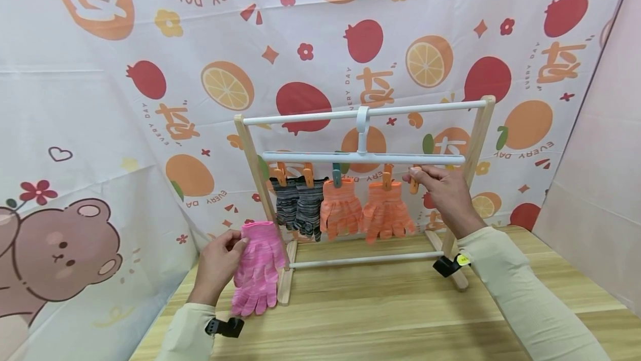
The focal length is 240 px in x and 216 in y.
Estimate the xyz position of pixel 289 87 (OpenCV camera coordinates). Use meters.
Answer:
(-0.061, -0.208, 0.489)

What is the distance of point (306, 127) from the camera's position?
0.536m

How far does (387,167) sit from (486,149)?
0.358 metres

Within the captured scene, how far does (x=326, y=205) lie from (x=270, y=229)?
0.422 ft

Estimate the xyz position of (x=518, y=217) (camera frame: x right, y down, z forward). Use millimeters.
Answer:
(612, 127, 703)

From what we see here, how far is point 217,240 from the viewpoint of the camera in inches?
17.30

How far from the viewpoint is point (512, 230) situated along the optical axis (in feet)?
2.289

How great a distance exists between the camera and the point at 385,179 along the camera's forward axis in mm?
443

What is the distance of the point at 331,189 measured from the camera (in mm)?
488

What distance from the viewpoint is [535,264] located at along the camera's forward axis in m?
0.584

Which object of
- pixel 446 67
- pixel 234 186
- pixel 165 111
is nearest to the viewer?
pixel 446 67

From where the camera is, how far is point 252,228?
488 mm

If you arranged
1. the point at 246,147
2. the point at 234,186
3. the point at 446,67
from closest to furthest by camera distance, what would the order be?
the point at 246,147 < the point at 446,67 < the point at 234,186

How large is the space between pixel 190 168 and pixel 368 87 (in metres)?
0.464

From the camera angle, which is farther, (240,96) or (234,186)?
(234,186)

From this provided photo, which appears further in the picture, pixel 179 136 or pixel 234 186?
pixel 234 186

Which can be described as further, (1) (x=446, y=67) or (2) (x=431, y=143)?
(2) (x=431, y=143)

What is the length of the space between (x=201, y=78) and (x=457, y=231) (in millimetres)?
559

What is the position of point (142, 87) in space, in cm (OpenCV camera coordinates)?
(-35.7, -20.8, 50.7)

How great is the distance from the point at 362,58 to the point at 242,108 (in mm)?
271

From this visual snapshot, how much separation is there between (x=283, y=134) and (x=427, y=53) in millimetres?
351

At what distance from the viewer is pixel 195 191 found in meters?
0.633

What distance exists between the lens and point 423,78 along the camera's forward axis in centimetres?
49.0
